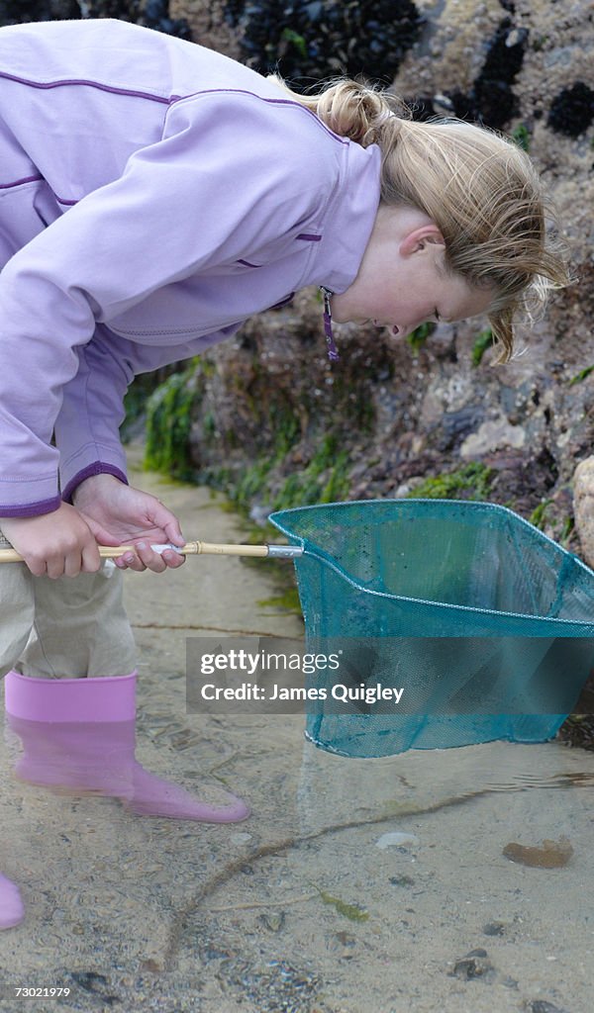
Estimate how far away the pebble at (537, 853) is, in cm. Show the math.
Endpoints: (502, 854), (573, 853)
True size ~ 15.6 cm
Size in pixels = sqrt((573 - 502)**2 + (854 - 853)**2) = 71 px
Focal length ~ 1010 px
Distance from the camera = focal length * true size / size in pixels = 1010 * 15.6 / 71 = 221.9 cm
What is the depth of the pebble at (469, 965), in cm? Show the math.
Endpoints: (450, 975), (489, 959)
True size ~ 7.8 cm
Size in pixels = sqrt((489 - 450)**2 + (975 - 959)**2) = 42 px
Distance from the camera = focal length * true size / size in pixels = 1010 * 7.8 / 42 = 187.6 cm
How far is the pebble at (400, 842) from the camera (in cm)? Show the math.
Endpoints: (376, 842), (418, 840)
True size ~ 9.6 cm
Size in pixels = sqrt((418 - 376)**2 + (842 - 840)**2) = 42 px
Distance from the camera = focal length * true size / size in pixels = 1010 * 9.6 / 42 = 230.9 cm
